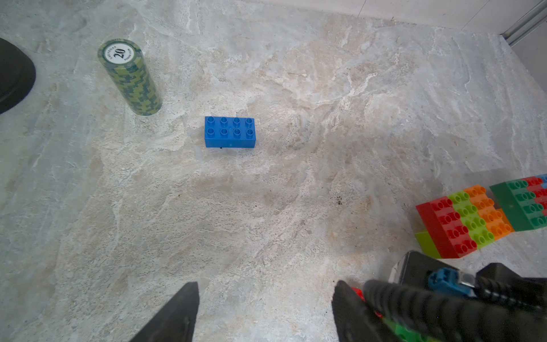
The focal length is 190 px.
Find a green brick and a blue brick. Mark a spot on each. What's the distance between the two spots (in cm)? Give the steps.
Green brick: at (479, 233), depth ≈ 21.9 cm
Blue brick: at (228, 132), depth ≈ 23.4 cm
Offset in the image plane ≈ 31.1 cm
Depth offset = 23.4 - 21.9 = 1.5 cm
Total distance = sqrt(offset in the image plane^2 + depth offset^2) = sqrt(31.1^2 + 1.5^2) = 31.1 cm
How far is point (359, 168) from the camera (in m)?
0.271
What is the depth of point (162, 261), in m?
0.191
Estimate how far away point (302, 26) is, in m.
0.364
